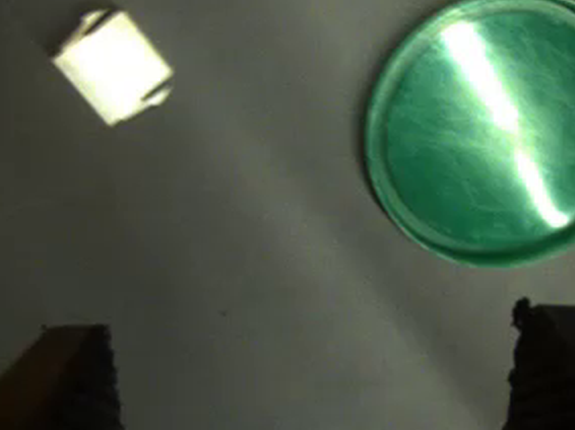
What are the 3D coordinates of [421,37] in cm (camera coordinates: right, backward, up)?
(3.4, -31.4, 4.5)

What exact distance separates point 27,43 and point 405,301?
0.397 feet

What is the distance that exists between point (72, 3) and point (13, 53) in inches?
0.85

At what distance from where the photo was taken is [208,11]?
316mm

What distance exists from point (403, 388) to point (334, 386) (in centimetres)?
1.9

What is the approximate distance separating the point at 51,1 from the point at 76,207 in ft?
0.184

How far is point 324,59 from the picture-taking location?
12.59 inches

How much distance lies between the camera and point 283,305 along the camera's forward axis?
334mm

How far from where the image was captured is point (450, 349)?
337 millimetres

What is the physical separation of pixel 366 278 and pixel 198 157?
56 millimetres

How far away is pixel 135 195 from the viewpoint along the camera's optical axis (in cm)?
33.5

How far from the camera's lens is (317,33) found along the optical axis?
0.317 m

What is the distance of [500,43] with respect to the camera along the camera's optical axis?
316 mm

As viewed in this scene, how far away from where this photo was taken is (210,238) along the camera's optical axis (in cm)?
33.6

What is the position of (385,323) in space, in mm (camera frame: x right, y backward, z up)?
(26, -334, -30)

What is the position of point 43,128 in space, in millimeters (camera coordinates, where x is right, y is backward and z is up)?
(-65, -330, 23)

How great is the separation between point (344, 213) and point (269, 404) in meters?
0.056

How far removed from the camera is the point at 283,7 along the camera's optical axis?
31.5 centimetres
